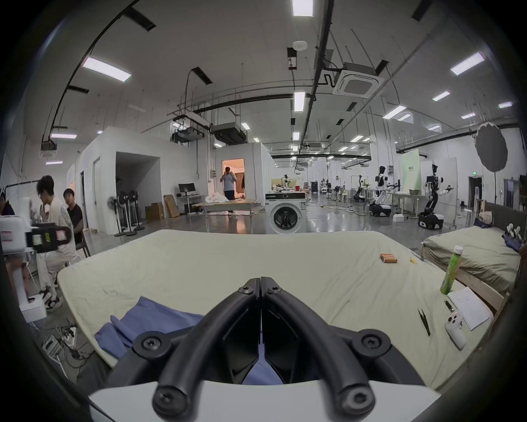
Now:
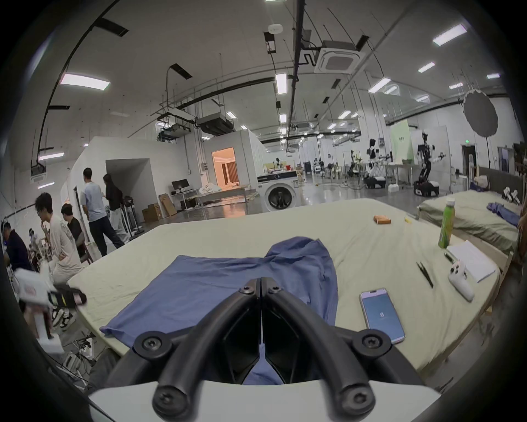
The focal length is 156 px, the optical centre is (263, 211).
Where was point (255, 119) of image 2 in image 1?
[269, 134]
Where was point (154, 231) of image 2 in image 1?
[155, 236]
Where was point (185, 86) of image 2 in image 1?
[205, 92]
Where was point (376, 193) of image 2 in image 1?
[380, 221]
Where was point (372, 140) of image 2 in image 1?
[382, 167]
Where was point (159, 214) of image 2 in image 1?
[162, 213]
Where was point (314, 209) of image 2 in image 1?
[321, 238]
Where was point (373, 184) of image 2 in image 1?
[378, 212]
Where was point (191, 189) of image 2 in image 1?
[197, 194]
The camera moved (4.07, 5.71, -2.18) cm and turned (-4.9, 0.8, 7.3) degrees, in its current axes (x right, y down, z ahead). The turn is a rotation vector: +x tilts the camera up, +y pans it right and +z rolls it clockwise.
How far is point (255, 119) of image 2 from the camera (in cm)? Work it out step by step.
Same point in image 1: (269, 134)
Lens distortion: too large to triangulate
Estimated depth: about 841.3 cm
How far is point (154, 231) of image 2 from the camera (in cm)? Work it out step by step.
Same point in image 1: (155, 236)
Lens distortion: too large to triangulate
Estimated depth: about 117.8 cm
